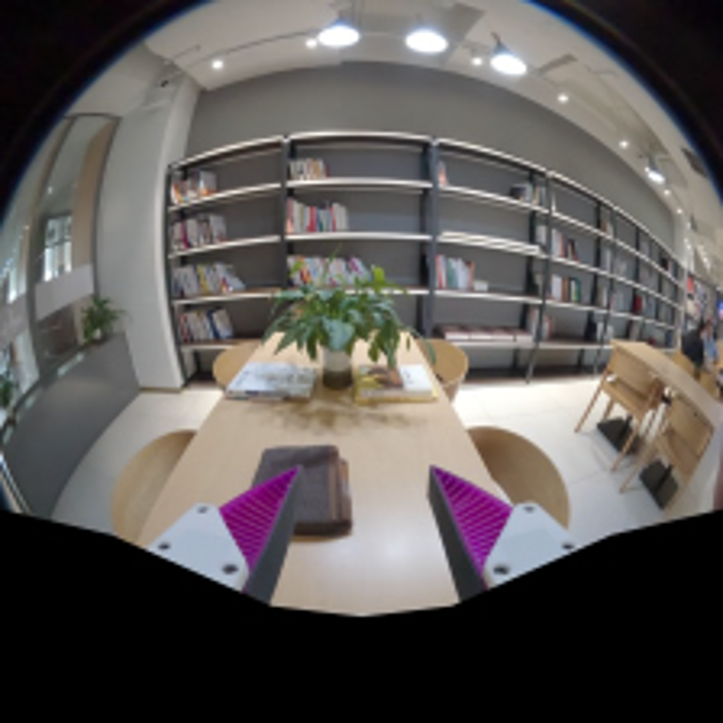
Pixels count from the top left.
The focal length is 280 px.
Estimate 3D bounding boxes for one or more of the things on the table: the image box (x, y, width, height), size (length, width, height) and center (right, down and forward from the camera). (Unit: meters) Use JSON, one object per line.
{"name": "dark brown folded cloth", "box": [252, 445, 100, 91], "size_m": [0.181, 0.165, 0.055], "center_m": [-0.111, 0.227, 0.452]}

